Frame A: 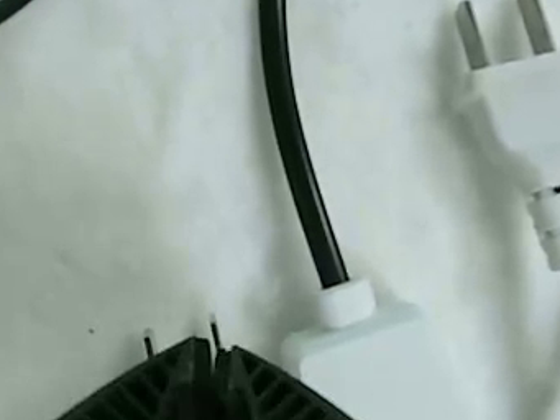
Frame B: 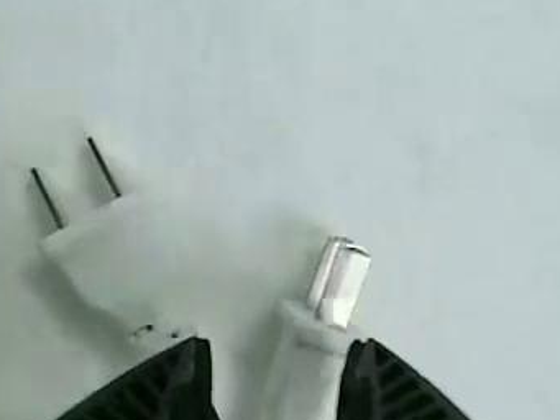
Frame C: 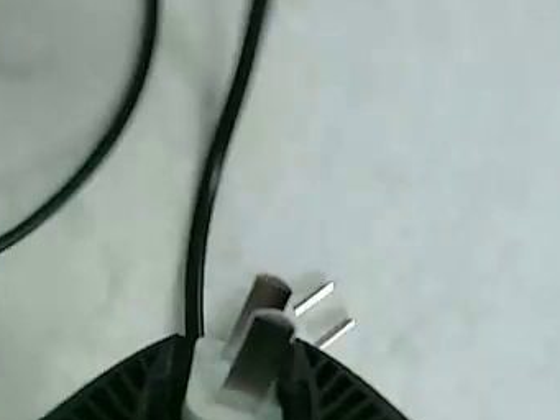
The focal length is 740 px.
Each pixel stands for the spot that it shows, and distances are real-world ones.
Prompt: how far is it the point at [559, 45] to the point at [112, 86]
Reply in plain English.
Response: The distance is about 122 mm.

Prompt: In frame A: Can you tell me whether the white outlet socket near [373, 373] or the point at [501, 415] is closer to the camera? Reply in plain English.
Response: That's the white outlet socket near [373, 373].

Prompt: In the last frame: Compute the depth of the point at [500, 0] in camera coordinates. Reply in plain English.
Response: I'd estimate 207 mm.

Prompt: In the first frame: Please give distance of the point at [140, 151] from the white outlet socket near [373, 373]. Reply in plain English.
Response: Looks like 62 mm.

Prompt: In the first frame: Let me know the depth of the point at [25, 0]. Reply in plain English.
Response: Looks like 143 mm.

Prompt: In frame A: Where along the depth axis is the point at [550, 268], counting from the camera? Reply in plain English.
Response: Roughly 146 mm.

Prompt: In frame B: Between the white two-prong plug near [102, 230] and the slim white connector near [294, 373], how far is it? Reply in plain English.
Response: Roughly 48 mm.

